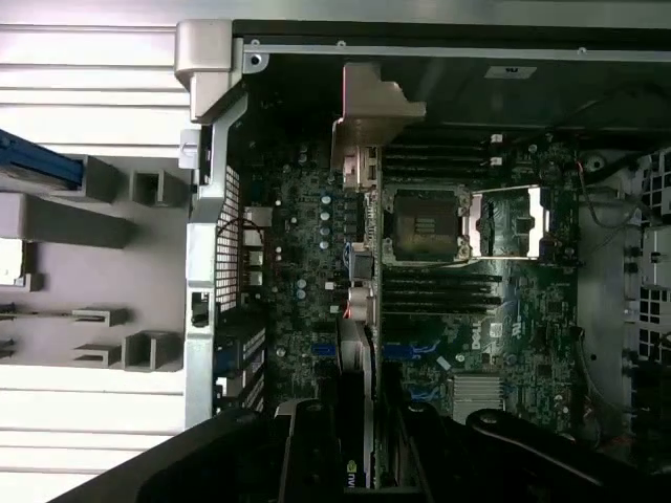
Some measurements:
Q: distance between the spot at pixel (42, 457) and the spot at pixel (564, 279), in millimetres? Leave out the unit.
528
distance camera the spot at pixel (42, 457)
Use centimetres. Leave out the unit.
39.9
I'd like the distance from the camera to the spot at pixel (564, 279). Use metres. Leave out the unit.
0.378
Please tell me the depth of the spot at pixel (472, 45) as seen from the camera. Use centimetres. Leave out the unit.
23.5
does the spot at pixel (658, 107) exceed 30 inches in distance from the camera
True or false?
False.
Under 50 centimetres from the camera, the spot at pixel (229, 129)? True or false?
True.
